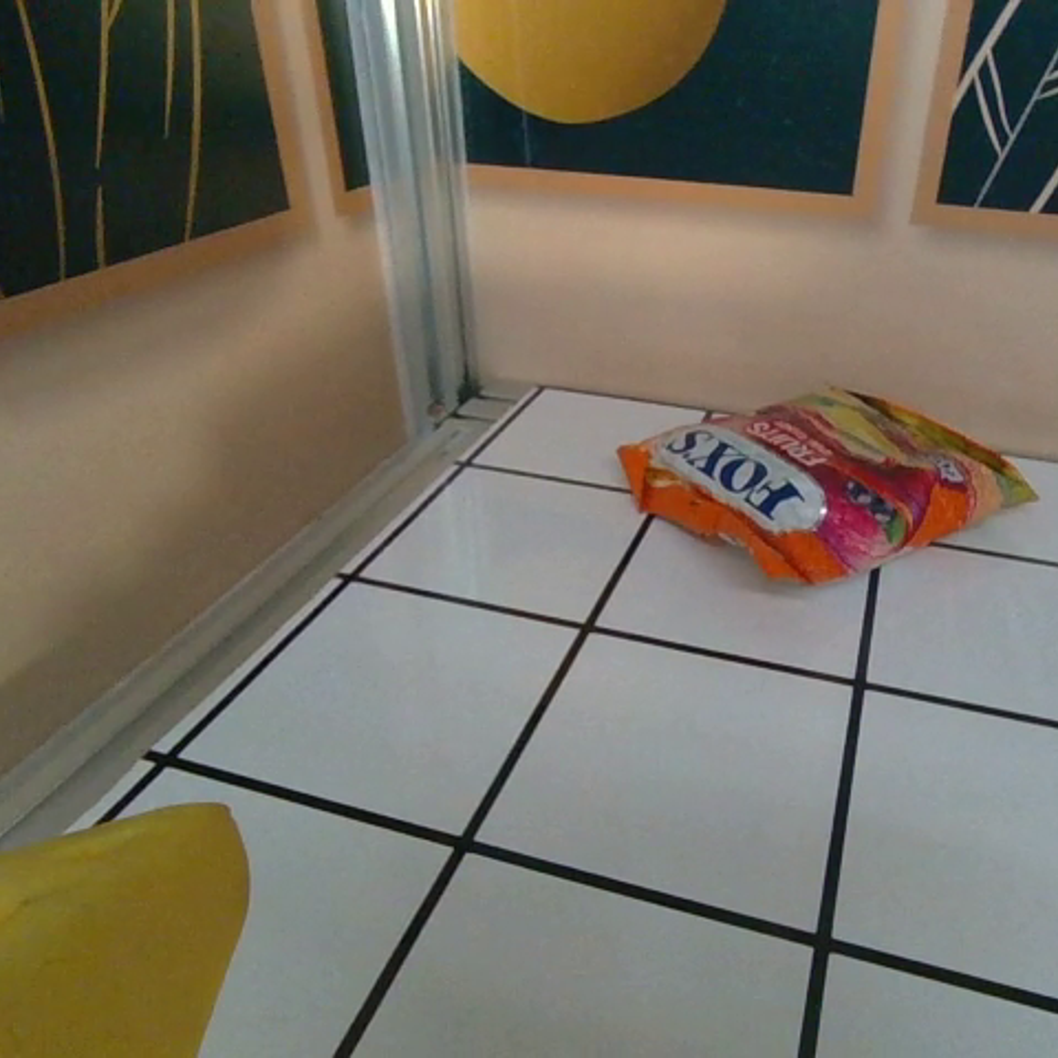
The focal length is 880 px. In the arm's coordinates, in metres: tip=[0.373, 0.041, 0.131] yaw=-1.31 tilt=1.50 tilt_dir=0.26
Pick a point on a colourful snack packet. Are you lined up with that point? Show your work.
Colourful snack packet: at (829, 483)
Going straight down, the gripper lands: below the image
Error right in the image ≈ 0.068 m
Error up in the image ≈ 0.248 m
Image right, in the arm's axes = (cos(yaw), sin(yaw)) = (cos(-1.31), sin(-1.31)) = (0.258, -0.966)
Image up, in the arm's axes = (-sin(yaw), cos(yaw)) = (0.966, 0.258)
Move = error right × image right + error up × image up = 0.068 × (0.258, -0.966) + 0.248 × (0.966, 0.258) = (0.257, -0.002) m
New position = tip + move = (0.373, 0.041) + (0.257, -0.002) = (0.630, 0.039) m
Distance to move = √(0.257² + (-0.002)²) = 0.257 m
Lined up (within 0.02 m)? 0.257 ≥ 0.02, so no
